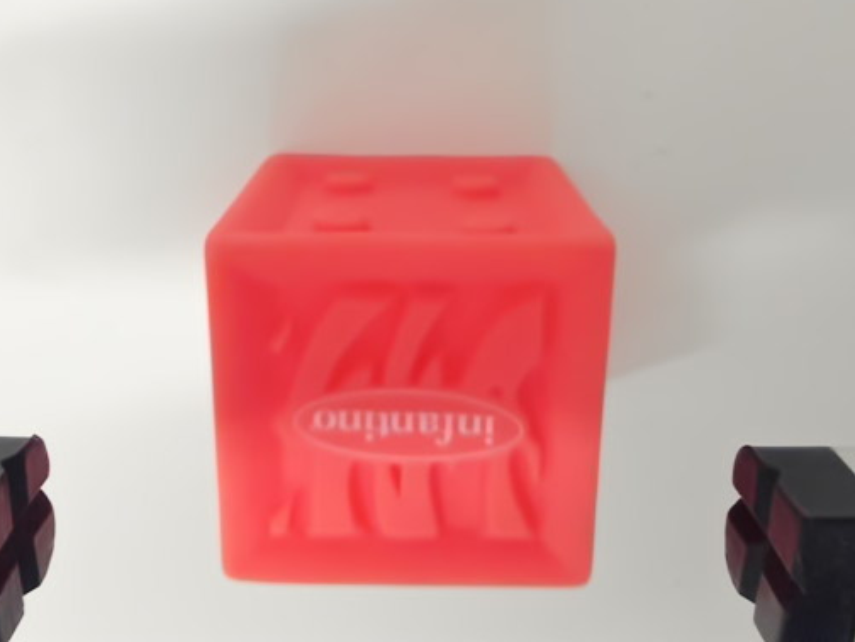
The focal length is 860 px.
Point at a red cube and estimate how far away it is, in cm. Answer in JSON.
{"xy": [413, 306], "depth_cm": 11.6}
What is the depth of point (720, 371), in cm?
17.4
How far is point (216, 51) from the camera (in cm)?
15.6
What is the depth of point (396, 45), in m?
0.16
